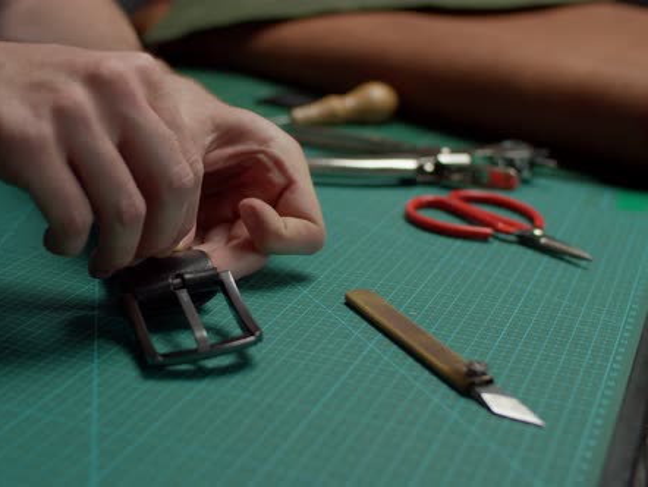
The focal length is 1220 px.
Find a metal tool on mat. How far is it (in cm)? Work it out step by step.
Location: (399, 148)
Endpoints: (285, 128), (554, 163)
Size in the image = sqrt((554 - 285)^2 + (163 - 128)^2) = 271 px
Actual size ≈ 15.0 cm
Depth = focal length * actual size / size in the image = 1220 * 15.0 / 271 = 67.5 cm
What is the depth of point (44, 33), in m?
0.663
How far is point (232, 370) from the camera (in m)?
0.445
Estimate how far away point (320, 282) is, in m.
0.517
